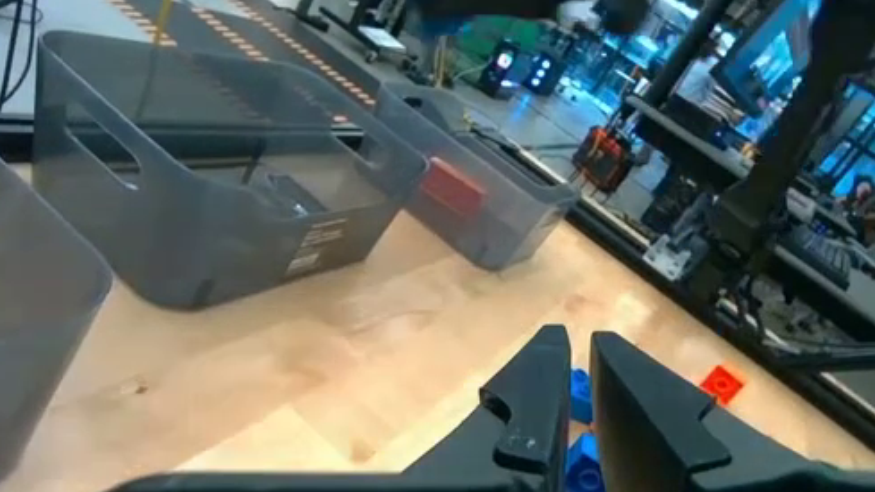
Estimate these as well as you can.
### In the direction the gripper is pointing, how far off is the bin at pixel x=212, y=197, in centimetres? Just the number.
15.7

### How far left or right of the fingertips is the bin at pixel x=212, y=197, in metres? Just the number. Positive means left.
0.152

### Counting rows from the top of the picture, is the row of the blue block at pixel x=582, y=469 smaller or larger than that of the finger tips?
larger

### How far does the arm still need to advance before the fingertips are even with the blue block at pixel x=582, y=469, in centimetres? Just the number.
17.9

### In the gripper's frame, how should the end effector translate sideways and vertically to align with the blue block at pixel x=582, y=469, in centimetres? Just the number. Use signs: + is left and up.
[-2.2, -17.3]

